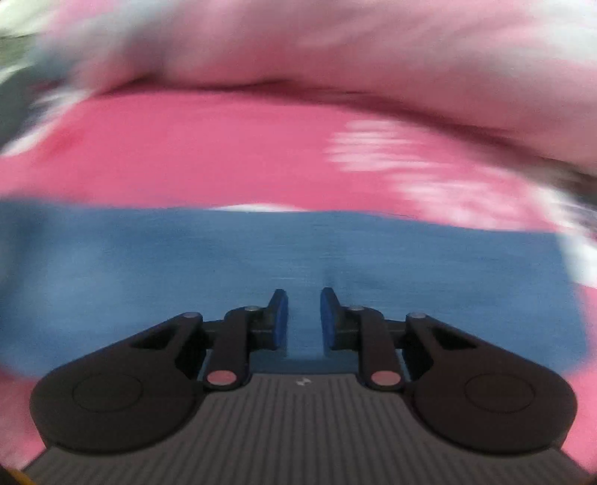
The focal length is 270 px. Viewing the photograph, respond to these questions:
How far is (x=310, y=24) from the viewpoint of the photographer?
0.207m

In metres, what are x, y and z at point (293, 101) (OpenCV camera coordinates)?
(-0.016, -0.149, 0.290)

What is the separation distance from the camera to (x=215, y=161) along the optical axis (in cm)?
24.2

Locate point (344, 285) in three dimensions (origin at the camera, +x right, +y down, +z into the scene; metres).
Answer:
(0.023, 0.033, 0.168)

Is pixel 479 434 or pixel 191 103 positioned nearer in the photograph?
pixel 479 434

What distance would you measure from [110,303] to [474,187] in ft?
1.075

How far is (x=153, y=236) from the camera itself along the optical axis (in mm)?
191

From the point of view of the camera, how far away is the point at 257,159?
0.798ft

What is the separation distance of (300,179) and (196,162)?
102 millimetres

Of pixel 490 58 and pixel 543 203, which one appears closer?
pixel 490 58

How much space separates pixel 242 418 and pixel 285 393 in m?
0.012

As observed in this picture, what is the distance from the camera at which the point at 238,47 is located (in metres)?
0.243

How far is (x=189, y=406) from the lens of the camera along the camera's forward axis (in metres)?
0.044

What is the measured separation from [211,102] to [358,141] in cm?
18.4

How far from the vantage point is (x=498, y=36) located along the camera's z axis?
14.9 cm

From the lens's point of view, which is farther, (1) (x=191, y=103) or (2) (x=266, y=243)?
(1) (x=191, y=103)

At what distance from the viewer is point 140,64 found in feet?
0.908

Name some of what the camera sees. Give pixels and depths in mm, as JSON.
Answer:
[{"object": "bedsheet", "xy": [209, 157], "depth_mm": 246}, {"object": "quilt", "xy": [336, 45], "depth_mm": 223}, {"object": "jeans", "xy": [284, 269], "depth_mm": 175}]
